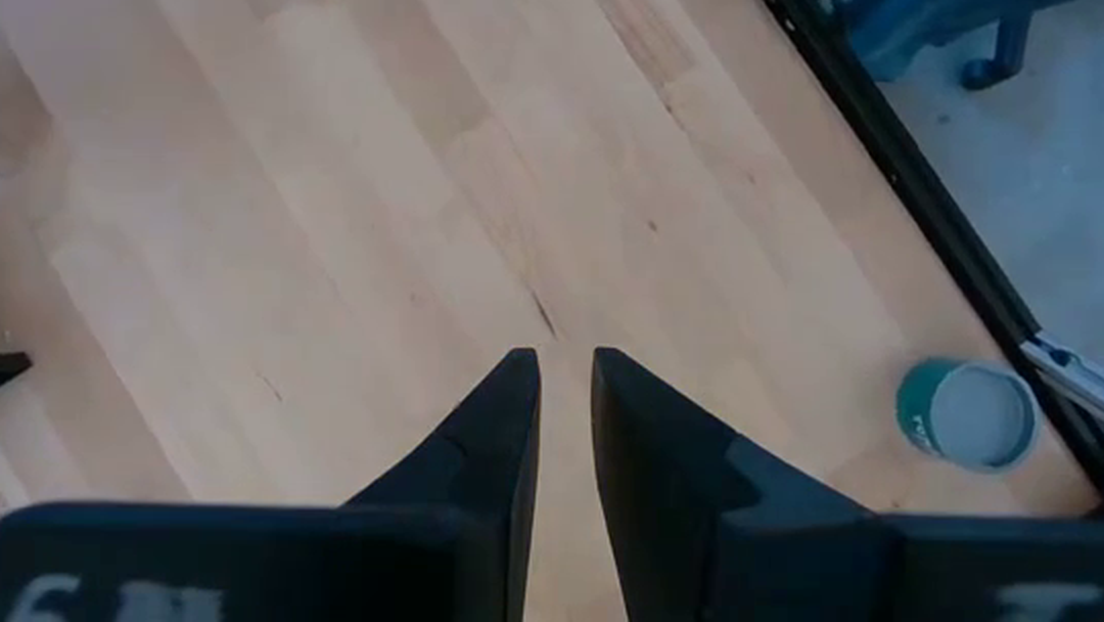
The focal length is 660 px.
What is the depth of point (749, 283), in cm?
41.7
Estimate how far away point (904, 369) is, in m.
0.42
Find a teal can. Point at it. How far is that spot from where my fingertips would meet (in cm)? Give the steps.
Where the fingertips would meet: pixel (560, 376), depth ≈ 11.0 cm
Teal can: pixel (968, 406), depth ≈ 38.5 cm
Ahead = object depth - fingertip depth = 38.5 - 11.0 = 27.5 cm
Right of the fingertips ≈ 26.6 cm
Down from the fingertips ≈ 6.7 cm
Distance = √(ahead² + right² + down²) = √(27.5² + 26.6² + 6.7²) = 38.8 cm
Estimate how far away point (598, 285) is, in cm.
41.4
